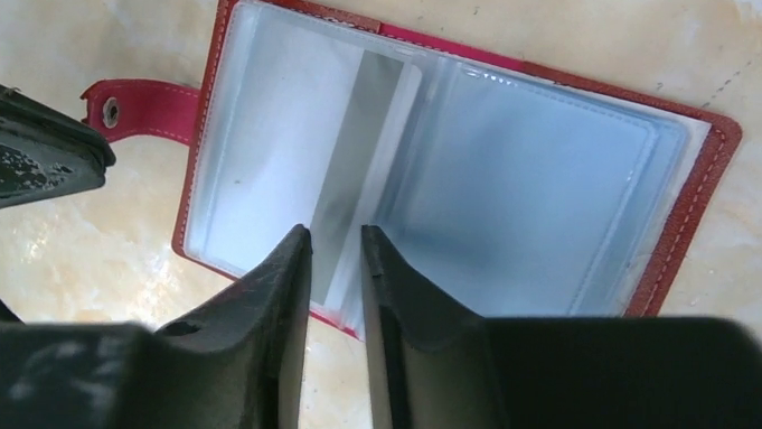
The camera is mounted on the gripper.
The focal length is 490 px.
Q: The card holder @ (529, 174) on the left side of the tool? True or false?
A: false
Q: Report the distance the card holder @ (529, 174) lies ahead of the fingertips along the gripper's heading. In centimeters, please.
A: 0.8 cm
